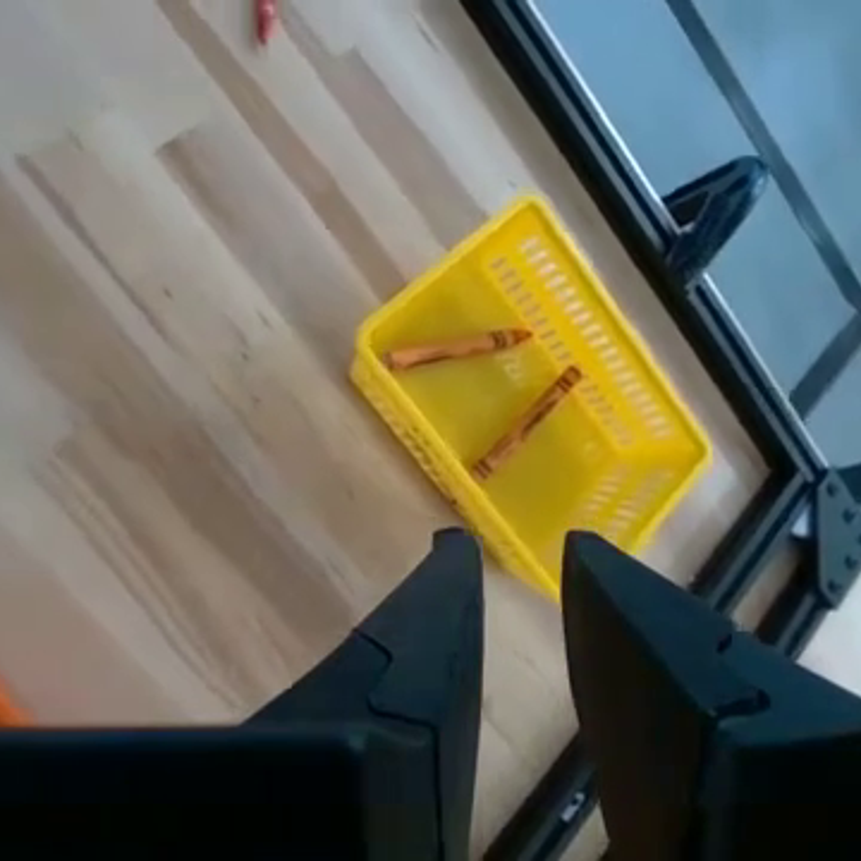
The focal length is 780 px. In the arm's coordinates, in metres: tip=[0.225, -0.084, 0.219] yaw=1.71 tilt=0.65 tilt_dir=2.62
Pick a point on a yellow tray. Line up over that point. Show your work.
Yellow tray: at (639, 410)
Spot straight below the gripper: (242, 545)
Gap right in the picture ≈ 0.182 m
Gap up in the picture ≈ 0.066 m
Picture right, in the arm's axes = (cos(yaw), sin(yaw)) = (cos(1.71), sin(1.71)) = (-0.139, 0.990)
Picture up, in the arm's axes = (-sin(yaw), cos(yaw)) = (-0.990, -0.139)
Move = gap right · picture right + gap up · picture up = 0.182 · (-0.139, 0.990) + 0.066 · (-0.990, -0.139) = (-0.091, 0.171) m
New position = tip + move = (0.225, -0.084) + (-0.091, 0.171) = (0.134, 0.087) m
Distance to move = √((-0.091)² + 0.171²) = 0.194 m
Lined up to begin with (within 0.02 m)? 0.194 ≥ 0.02, so no
